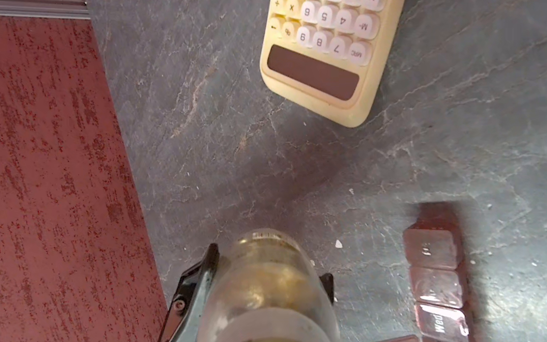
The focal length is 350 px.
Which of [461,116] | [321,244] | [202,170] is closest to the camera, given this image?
[461,116]

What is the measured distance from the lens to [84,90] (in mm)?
751

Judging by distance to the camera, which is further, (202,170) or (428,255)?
(202,170)

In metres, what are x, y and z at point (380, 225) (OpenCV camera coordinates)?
(0.098, 0.047, 0.321)

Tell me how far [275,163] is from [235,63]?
0.401 feet

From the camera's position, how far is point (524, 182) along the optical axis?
0.23m

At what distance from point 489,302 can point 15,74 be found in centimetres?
82.3

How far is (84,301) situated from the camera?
69.9 centimetres

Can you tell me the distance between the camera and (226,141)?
46.7 centimetres

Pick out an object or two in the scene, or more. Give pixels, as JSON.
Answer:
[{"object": "pills", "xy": [264, 294]}]

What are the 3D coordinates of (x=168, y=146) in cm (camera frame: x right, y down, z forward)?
(-17.8, -3.9, 58.8)

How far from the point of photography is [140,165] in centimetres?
69.2

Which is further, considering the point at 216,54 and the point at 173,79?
the point at 173,79

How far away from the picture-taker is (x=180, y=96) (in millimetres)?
527

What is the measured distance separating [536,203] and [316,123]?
7.42 inches

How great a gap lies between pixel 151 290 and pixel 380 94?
69.4cm

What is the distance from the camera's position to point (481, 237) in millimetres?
261

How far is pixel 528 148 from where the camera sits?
23.0 centimetres
